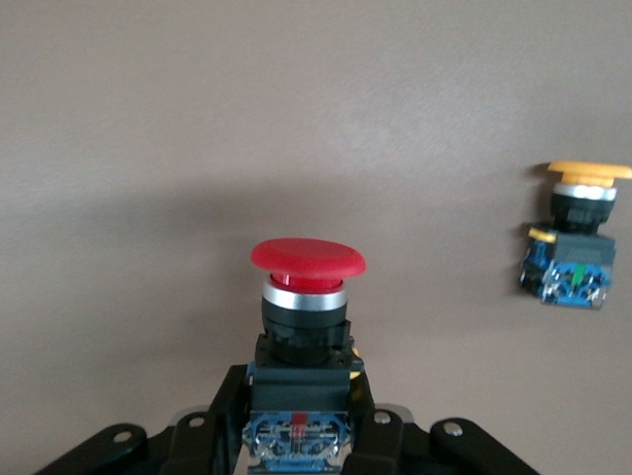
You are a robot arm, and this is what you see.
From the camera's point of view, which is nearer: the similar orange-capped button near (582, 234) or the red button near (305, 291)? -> red button
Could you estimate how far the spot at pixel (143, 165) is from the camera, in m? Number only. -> 0.232
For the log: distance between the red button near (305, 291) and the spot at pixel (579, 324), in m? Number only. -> 0.209
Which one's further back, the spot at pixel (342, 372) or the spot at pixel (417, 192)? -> spot at pixel (417, 192)
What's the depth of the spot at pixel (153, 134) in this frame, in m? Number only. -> 0.229
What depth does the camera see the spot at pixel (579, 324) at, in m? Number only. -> 0.244
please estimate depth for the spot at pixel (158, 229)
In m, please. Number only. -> 0.238
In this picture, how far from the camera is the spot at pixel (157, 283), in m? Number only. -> 0.244
